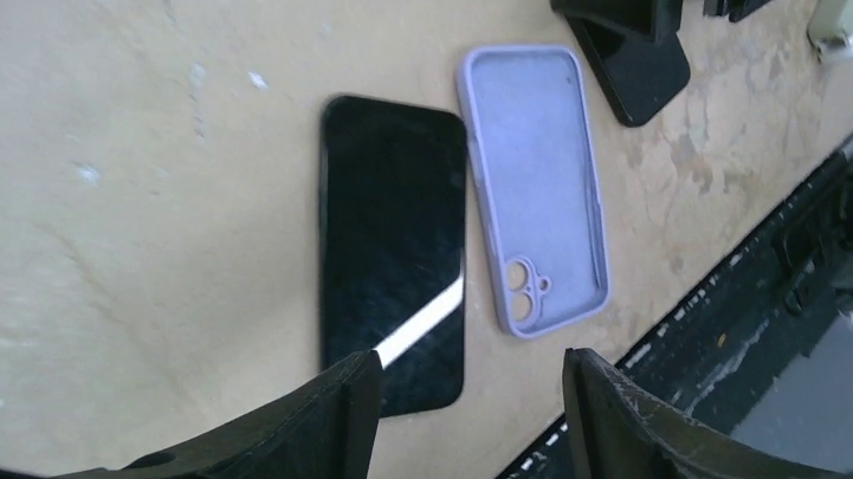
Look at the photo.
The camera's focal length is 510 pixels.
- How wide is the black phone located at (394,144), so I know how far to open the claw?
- 6.8cm.
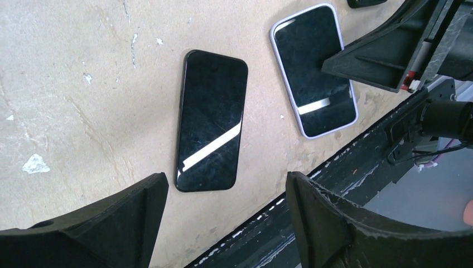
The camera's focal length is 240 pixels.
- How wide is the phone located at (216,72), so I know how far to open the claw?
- 6.9cm.
